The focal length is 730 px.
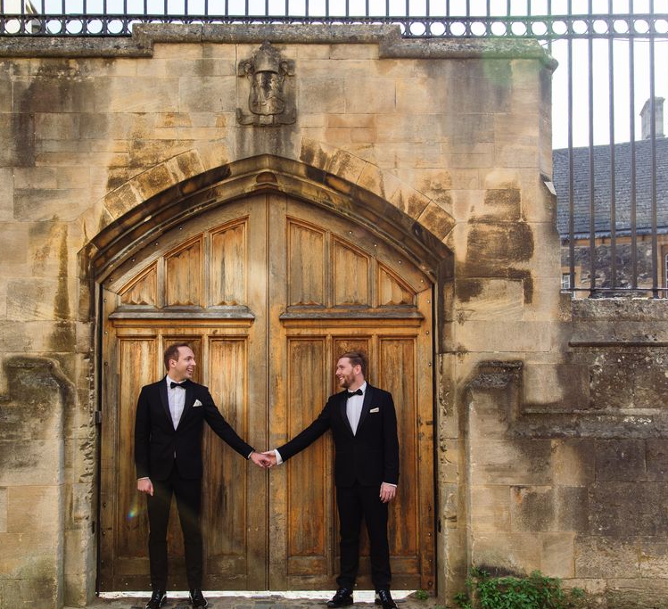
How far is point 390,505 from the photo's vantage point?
235 inches

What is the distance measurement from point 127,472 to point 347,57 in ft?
12.3

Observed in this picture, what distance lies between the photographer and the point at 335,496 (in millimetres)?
5944

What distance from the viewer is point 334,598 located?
5.55 metres

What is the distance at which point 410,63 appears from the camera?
5.67 metres

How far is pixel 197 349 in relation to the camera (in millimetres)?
5946

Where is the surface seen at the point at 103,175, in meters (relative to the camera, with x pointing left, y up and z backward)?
(1.77, 0.99, -5.58)

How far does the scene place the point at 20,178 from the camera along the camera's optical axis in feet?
18.3

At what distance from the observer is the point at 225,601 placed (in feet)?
18.6

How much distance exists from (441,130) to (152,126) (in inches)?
88.0

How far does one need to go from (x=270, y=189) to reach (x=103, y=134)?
1360mm

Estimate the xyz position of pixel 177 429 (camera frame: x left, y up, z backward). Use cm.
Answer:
(118, -94, -550)

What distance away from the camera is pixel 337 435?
5668 millimetres

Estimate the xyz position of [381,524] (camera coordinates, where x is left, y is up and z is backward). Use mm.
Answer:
(-363, -1692, -5592)

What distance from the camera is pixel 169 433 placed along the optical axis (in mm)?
5492

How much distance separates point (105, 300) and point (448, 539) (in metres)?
3.31

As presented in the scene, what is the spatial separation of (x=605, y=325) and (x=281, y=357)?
2.57m

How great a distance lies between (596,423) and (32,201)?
182 inches
